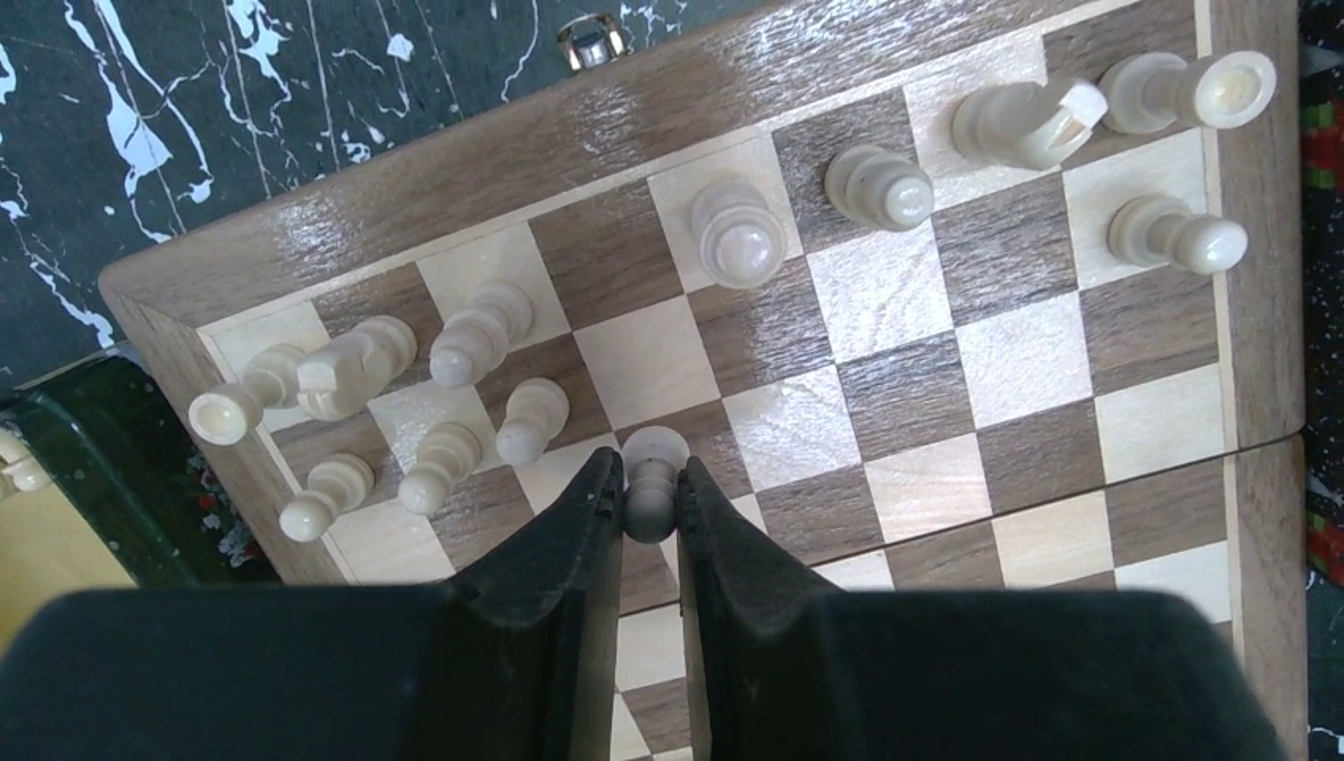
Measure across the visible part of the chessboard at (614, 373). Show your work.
True size ≈ 30.0 cm
Edges: (154, 373), (1302, 373)
Size in pixels = 1302 − 154 = 1148 px
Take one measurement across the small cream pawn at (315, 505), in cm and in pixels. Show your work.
True size ≈ 2.7 cm
Edges: (286, 535), (361, 460)
Size in pixels = √((361 − 286)² + (535 − 460)²) = 106 px
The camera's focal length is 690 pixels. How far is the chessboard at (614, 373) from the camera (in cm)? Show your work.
Depth = focal length × true size / size in pixels = 690 × 30.0 / 1148 = 18.0 cm
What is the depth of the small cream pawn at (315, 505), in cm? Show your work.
Depth = focal length × true size / size in pixels = 690 × 2.7 / 106 = 17.6 cm
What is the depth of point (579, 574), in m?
0.081
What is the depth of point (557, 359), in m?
0.178
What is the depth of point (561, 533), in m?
0.095
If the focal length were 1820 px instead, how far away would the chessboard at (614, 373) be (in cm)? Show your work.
Depth = focal length × true size / size in pixels = 1820 × 30.0 / 1148 = 47.6 cm
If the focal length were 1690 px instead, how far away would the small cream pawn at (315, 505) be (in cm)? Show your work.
Depth = focal length × true size / size in pixels = 1690 × 2.7 / 106 = 43.0 cm
